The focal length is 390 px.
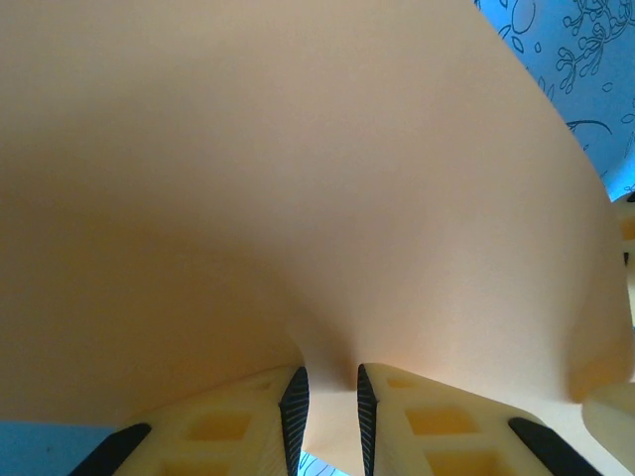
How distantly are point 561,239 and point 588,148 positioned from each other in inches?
1.34

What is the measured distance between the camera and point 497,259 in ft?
0.408

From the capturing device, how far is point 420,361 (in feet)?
0.372

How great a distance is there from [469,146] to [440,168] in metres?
0.012

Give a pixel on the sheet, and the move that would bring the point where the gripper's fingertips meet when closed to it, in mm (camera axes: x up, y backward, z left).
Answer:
(299,178), offset (45, 21, 6)

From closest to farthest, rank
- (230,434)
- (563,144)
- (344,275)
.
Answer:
(230,434), (344,275), (563,144)

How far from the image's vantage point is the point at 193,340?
0.071m

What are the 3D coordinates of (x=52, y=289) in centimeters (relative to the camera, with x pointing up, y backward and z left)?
(-0.7, -5.5, 3.8)

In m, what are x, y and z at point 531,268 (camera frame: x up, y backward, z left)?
(-0.010, -0.134, -0.073)

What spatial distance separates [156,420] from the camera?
6.3cm

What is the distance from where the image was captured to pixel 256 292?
0.248 ft

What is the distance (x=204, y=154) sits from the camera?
0.199ft

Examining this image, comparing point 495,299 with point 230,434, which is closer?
point 230,434

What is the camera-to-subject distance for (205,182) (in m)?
0.063

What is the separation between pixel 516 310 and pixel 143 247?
0.406 ft

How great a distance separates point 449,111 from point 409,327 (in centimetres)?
5.7

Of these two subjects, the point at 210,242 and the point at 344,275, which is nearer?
the point at 210,242

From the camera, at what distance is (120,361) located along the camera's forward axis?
0.064 meters
